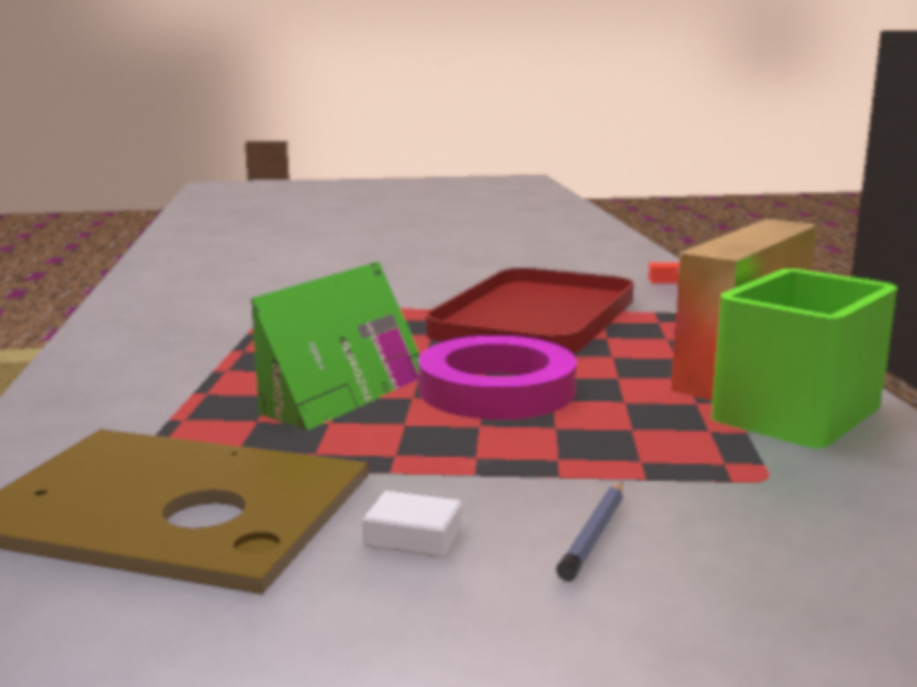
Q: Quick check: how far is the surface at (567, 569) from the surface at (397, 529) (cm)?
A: Approximately 8.8 centimeters
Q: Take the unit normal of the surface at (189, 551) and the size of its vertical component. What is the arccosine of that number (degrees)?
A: Approximately 0°
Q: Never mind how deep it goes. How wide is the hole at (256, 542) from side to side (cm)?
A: Approximately 2.3 centimeters
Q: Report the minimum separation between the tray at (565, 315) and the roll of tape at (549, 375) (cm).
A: Approximately 3.1 centimeters
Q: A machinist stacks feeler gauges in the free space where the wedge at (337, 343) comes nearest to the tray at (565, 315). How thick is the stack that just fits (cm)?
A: Approximately 7.0 centimeters
